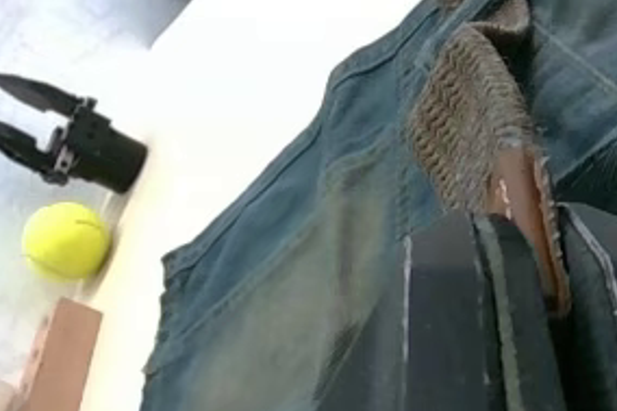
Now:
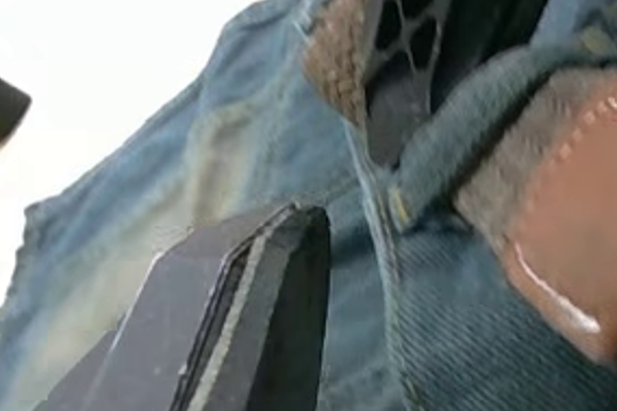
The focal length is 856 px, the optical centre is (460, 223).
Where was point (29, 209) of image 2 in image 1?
[165, 258]
